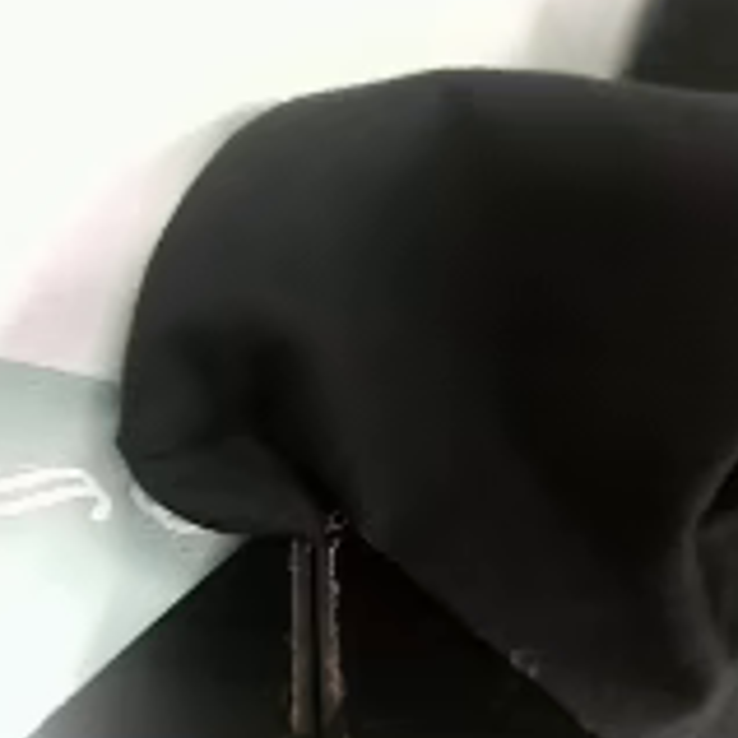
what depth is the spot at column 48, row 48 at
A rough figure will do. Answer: 141 mm
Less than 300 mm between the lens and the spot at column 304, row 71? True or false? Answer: true
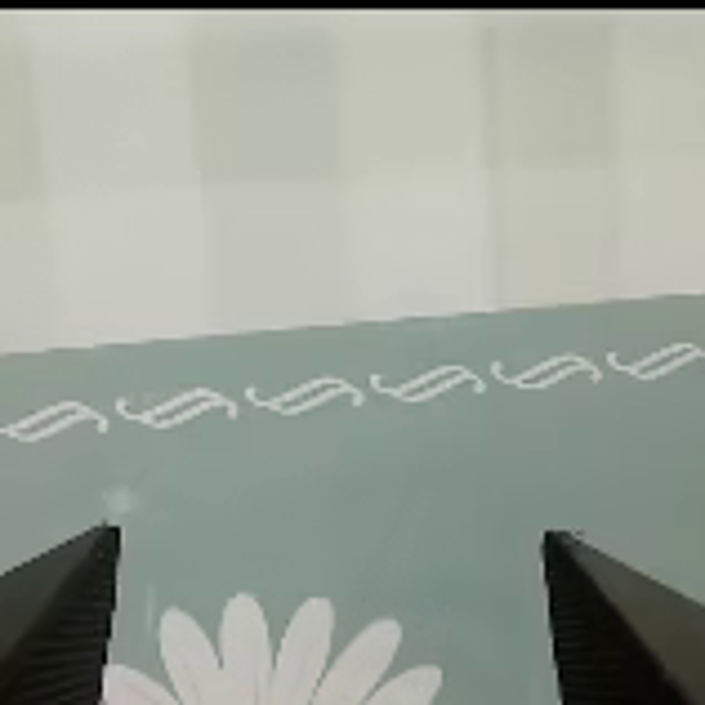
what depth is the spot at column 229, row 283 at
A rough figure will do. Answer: 286 mm
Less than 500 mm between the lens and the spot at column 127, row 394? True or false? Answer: true
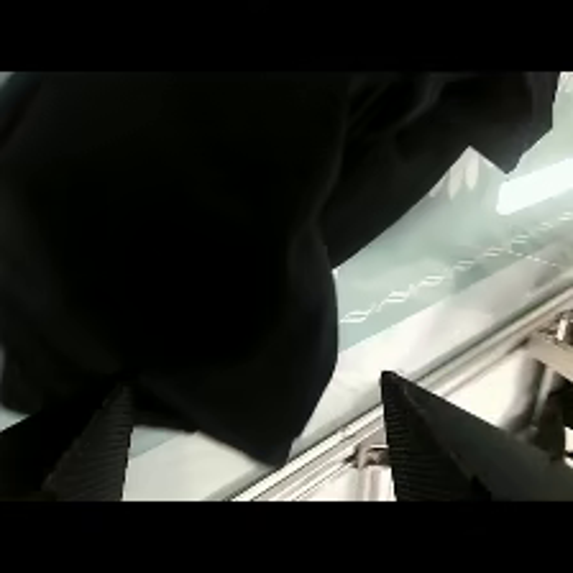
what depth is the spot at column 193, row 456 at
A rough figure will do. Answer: 294 mm
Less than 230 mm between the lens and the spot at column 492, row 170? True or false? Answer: false
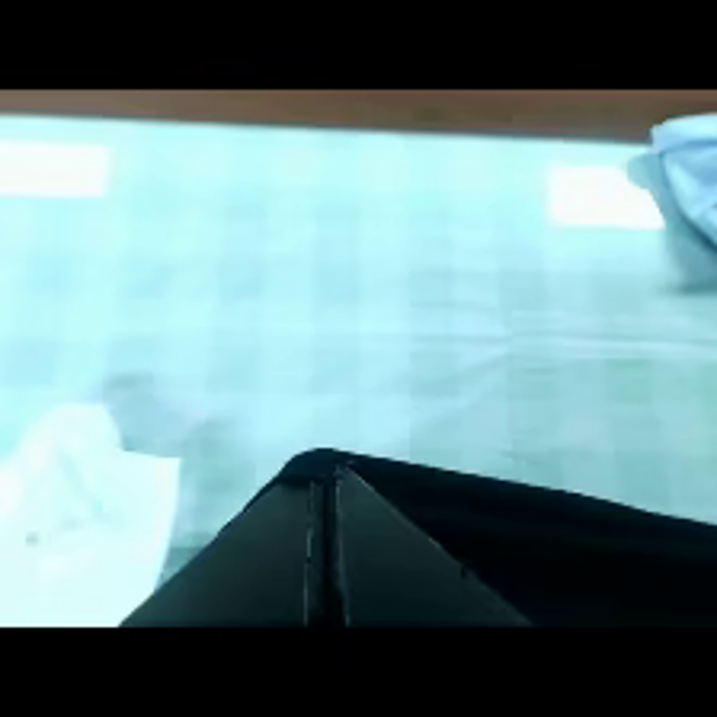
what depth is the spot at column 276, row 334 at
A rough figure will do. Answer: 594 mm
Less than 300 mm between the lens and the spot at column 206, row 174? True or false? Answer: false
